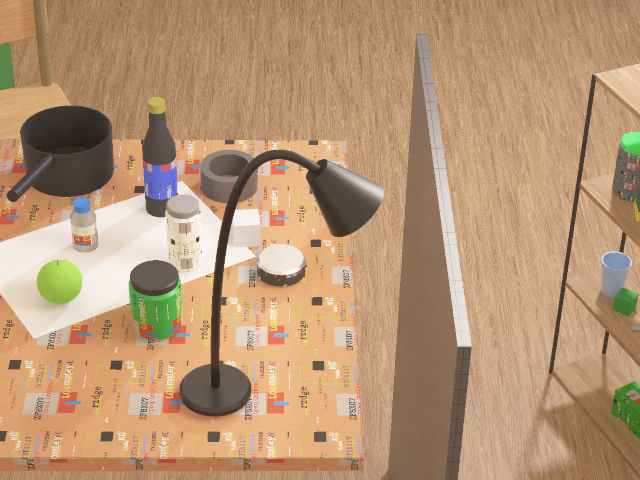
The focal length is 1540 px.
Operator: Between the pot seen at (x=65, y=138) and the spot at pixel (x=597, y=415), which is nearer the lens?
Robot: The pot seen at (x=65, y=138), I think.
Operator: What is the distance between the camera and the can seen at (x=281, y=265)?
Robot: Roughly 266 centimetres.
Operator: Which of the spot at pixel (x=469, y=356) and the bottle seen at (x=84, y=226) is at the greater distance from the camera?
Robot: The farther one is the bottle seen at (x=84, y=226).
